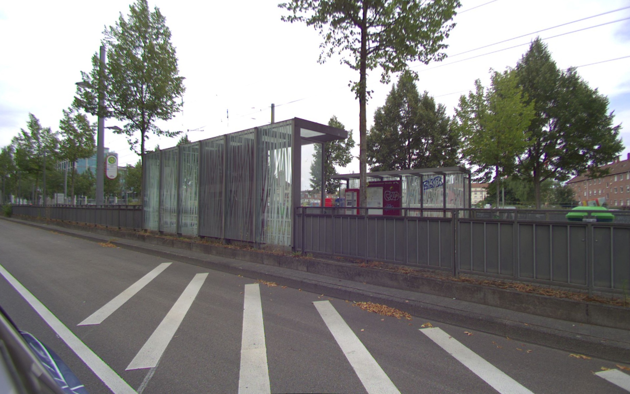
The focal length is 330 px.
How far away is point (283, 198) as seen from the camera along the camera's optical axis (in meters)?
6.64

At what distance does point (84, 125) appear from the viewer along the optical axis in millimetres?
18489

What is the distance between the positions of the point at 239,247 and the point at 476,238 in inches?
199

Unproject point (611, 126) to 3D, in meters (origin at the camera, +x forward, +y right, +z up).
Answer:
(22.01, 20.27, 4.51)

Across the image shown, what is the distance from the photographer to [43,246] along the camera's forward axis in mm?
11495

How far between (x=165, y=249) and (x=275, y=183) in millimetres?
4505

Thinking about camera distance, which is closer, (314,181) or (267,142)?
(267,142)

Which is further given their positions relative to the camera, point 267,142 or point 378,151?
point 378,151

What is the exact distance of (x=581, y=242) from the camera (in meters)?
3.62

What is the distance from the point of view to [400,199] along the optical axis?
18298mm

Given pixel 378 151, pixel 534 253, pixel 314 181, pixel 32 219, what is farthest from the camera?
pixel 314 181

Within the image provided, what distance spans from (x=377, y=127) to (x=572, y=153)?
1412cm

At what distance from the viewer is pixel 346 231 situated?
224 inches

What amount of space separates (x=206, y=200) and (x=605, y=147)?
23.4m

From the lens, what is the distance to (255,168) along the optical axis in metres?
7.31

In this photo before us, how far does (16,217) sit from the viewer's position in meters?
28.4

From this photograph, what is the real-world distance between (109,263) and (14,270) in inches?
71.9

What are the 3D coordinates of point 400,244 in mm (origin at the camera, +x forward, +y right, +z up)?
(4961, 1373, -712)

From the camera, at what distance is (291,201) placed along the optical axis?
6636 millimetres

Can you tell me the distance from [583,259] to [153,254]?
29.9 feet

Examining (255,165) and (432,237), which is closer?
(432,237)

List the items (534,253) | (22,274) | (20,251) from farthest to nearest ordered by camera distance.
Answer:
(20,251) > (22,274) > (534,253)

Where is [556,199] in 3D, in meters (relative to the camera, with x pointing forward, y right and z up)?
(79.62, 59.94, -0.93)
